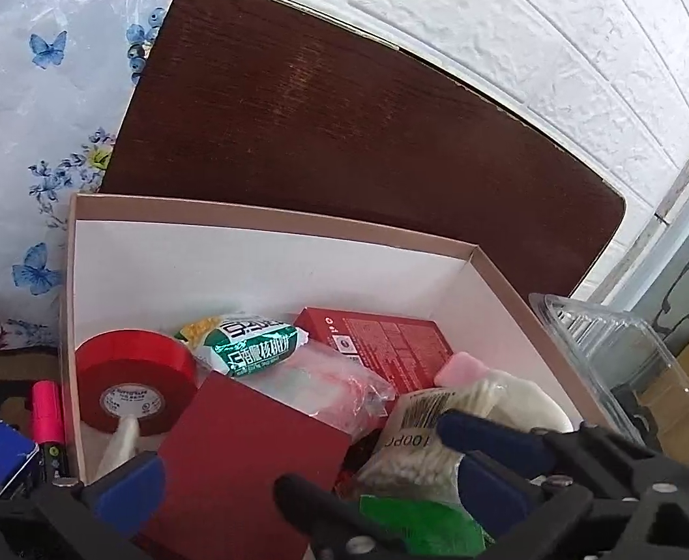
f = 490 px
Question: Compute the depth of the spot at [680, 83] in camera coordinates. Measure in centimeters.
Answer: Approx. 45.3 cm.

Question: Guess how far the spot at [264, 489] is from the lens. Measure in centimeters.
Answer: Approx. 17.1 cm.

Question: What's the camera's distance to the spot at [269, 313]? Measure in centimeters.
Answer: Approx. 32.8 cm.

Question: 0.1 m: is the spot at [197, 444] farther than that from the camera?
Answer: Yep.

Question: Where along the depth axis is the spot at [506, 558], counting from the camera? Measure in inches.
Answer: Approx. 2.6 in.

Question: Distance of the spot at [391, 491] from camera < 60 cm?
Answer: Yep.

